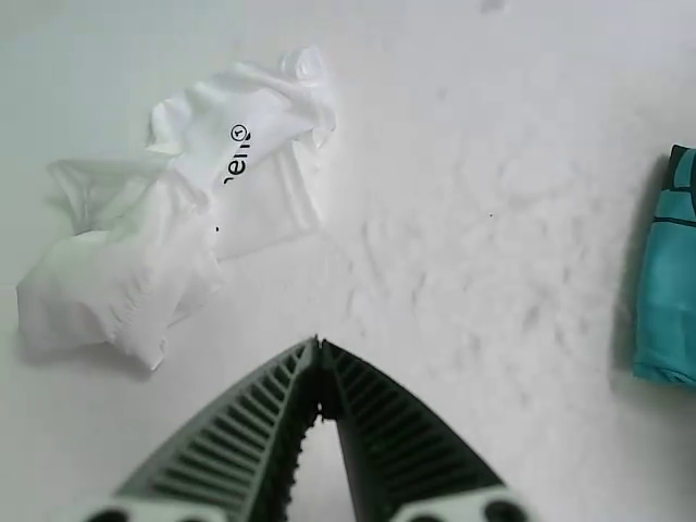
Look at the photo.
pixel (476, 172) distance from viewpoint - 32.6 cm
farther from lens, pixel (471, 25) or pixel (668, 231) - pixel (471, 25)
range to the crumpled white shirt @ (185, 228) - 31.8 cm
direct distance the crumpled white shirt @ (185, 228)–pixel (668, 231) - 28.9 cm
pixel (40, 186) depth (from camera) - 38.0 cm
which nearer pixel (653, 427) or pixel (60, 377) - pixel (653, 427)
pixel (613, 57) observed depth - 33.4 cm
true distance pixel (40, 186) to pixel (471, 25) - 34.7 cm
